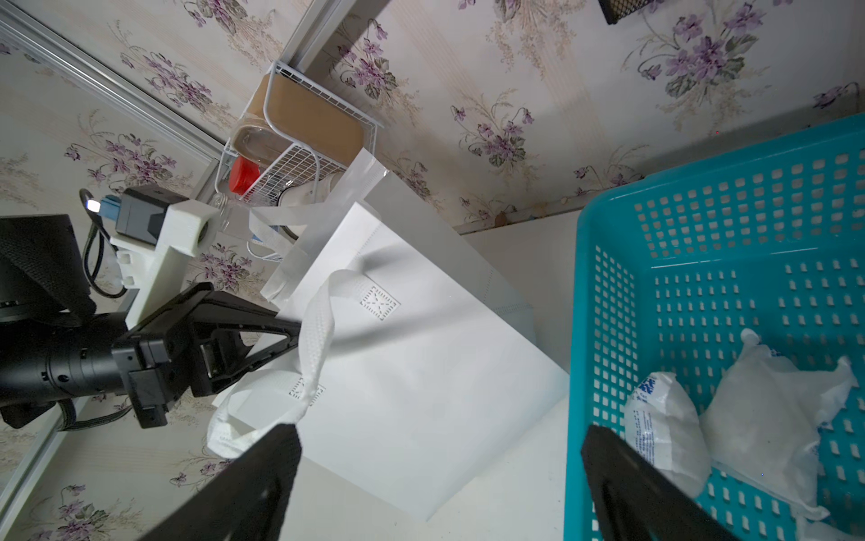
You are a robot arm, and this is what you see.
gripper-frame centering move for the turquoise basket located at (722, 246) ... Right: 285 mm / down: 29 mm.
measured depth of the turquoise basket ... 303 mm.
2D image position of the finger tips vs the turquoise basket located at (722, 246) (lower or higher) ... Lower.
